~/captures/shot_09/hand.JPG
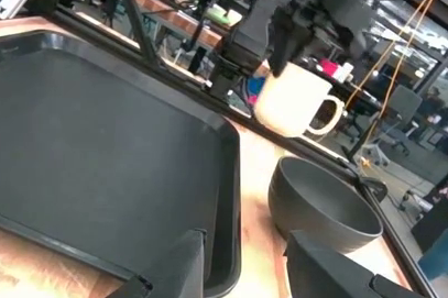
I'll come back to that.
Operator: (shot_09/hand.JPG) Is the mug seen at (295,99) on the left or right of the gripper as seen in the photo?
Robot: right
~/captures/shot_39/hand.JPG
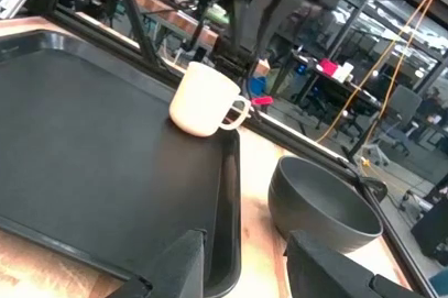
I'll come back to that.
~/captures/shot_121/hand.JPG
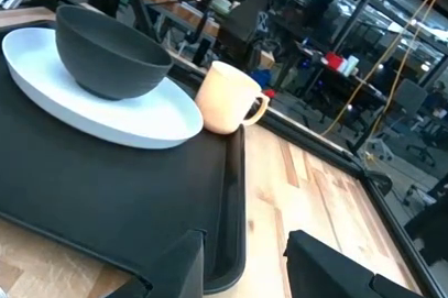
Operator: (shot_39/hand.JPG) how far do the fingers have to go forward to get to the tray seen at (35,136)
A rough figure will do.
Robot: about 268 millimetres
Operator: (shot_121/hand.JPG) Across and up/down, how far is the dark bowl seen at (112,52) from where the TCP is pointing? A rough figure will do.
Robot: 127 millimetres left / 59 millimetres up
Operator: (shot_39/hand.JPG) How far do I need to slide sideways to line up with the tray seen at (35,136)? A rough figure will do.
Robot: 200 millimetres left
